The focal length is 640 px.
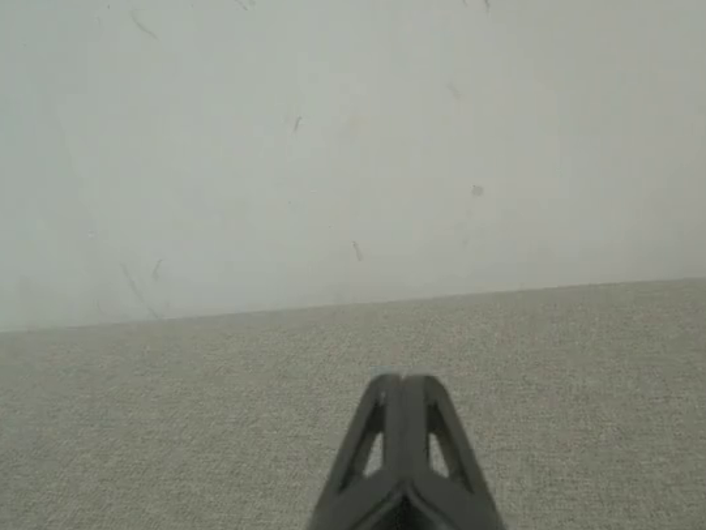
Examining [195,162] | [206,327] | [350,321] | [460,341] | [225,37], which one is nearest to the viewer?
[460,341]

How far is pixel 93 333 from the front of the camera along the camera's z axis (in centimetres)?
55.2

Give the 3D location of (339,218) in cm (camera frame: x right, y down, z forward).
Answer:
(-1.2, -4.4, 62.6)

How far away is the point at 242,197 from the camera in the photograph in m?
0.644

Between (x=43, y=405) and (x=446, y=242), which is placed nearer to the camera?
(x=43, y=405)

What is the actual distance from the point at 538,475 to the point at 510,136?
1.139 feet

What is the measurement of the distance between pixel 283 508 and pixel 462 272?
37.2cm

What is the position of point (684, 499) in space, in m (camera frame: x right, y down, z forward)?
(0.132, 0.094, 0.242)

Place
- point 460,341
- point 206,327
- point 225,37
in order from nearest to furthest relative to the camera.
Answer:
1. point 460,341
2. point 206,327
3. point 225,37

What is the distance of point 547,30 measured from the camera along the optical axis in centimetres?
50.4

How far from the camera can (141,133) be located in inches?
25.32

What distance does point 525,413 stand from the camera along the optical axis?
1.021ft

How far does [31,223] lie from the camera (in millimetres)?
728

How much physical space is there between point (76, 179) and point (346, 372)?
0.435 m

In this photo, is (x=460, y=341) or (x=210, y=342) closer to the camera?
(x=460, y=341)

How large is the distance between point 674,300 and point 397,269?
28.8 cm

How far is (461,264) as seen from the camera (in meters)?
0.613

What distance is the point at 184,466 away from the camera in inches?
12.95

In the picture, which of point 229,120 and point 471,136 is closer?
point 471,136

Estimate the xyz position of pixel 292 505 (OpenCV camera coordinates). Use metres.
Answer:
(-0.027, 0.108, 0.285)

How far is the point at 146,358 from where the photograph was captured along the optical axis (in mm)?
468

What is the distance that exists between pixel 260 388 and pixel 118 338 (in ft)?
0.631

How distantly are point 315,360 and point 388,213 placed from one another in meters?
0.237
